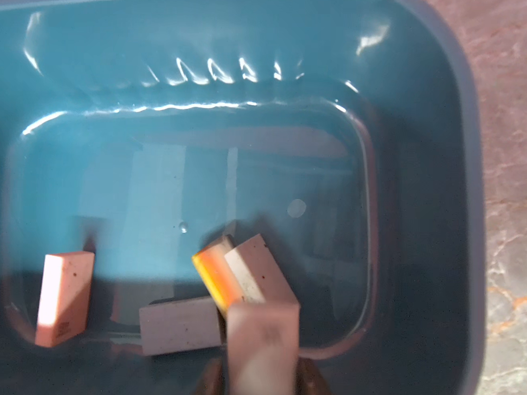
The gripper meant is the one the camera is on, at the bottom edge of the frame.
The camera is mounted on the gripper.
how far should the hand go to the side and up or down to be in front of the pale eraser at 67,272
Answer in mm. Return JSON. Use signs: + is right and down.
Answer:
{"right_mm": -104, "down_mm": -3}
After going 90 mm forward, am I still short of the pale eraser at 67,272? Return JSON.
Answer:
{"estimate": false}
